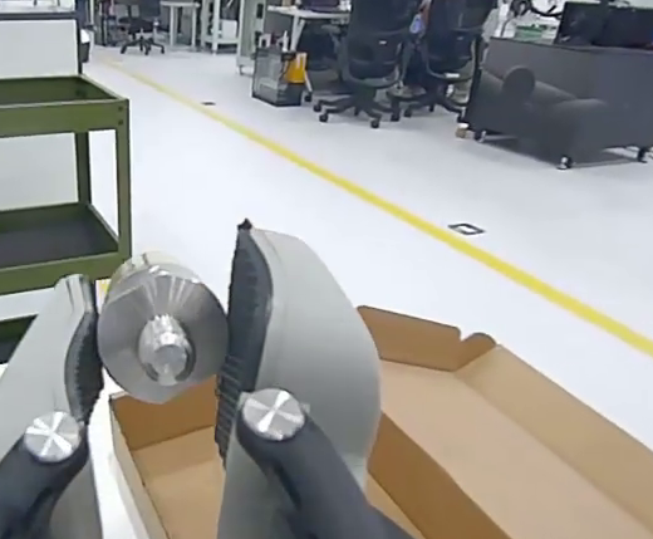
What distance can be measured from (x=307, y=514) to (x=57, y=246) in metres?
1.306

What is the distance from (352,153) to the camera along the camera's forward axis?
351.5 cm

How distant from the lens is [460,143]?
3846mm

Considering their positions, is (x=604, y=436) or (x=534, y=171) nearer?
(x=604, y=436)

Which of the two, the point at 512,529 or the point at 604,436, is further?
the point at 604,436

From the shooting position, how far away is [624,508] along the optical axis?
1.839 ft

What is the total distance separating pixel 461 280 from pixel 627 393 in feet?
2.127

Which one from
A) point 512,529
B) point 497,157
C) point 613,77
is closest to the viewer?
point 512,529

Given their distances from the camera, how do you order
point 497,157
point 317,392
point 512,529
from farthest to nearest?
point 497,157 > point 512,529 > point 317,392

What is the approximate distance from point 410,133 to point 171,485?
3.725 meters

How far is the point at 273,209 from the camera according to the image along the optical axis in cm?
265.0

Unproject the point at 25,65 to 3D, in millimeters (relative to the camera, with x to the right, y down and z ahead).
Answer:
(-893, -614, 1649)

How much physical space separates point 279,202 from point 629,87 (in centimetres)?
199.9

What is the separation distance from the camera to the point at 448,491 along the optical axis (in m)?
0.466

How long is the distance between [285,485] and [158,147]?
3466 millimetres

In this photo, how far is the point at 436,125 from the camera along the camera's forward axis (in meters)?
4.307

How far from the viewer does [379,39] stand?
422.3 centimetres

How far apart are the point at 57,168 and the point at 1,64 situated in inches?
18.42

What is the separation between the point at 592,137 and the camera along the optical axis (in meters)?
3.485

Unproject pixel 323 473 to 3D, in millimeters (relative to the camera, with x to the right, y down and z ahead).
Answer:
(-1, 28, 83)

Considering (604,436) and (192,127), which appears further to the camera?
(192,127)

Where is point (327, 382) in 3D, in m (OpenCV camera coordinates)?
(-0.001, 0.019, 0.105)

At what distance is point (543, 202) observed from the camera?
117.51 inches
